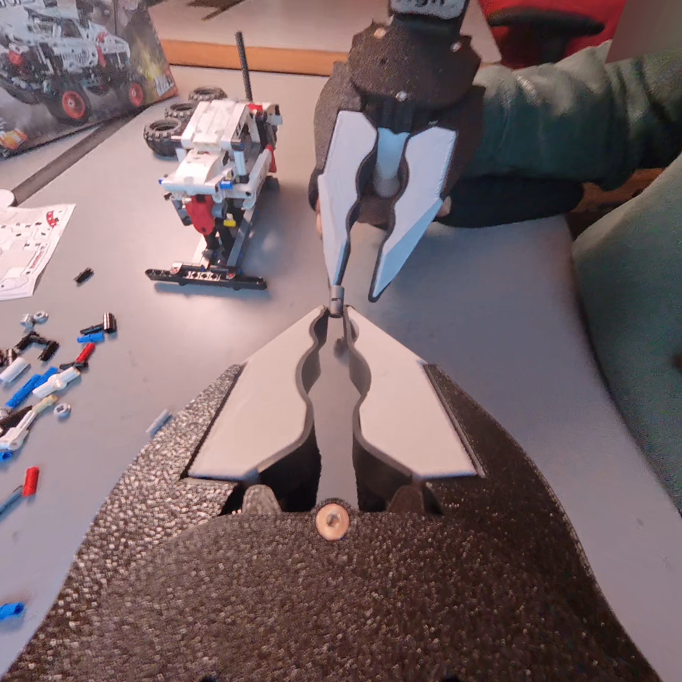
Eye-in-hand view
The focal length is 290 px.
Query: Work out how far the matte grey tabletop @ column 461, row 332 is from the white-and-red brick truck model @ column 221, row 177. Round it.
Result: 22 cm
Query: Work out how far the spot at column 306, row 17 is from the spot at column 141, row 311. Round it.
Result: 78 cm
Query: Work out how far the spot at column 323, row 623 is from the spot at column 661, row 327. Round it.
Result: 25 cm
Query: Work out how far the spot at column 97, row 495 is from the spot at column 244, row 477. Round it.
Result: 16 cm
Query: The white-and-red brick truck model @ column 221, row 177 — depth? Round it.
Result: 22 cm
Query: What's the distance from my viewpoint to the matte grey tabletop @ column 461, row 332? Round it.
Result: 23 cm
